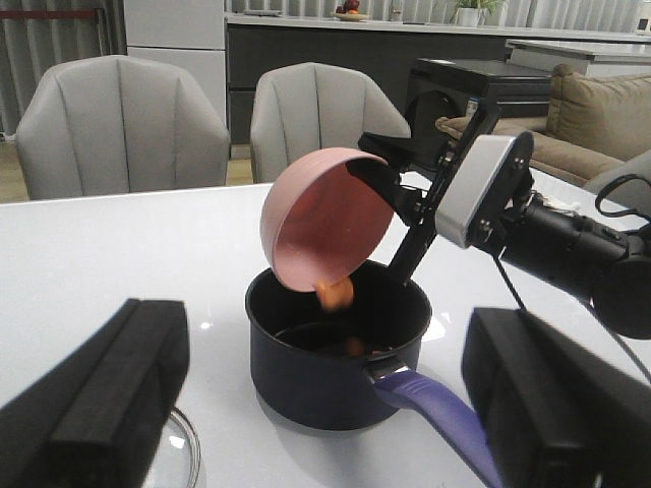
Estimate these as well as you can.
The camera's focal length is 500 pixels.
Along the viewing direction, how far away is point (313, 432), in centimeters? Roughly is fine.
43 cm
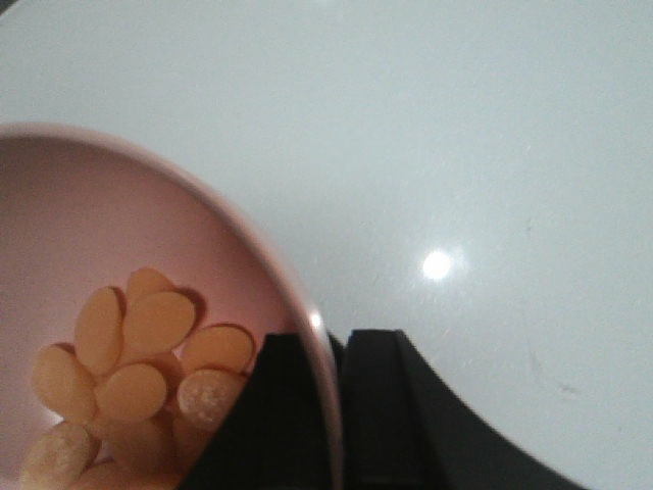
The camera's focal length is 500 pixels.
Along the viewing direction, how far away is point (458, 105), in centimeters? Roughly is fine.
41 cm
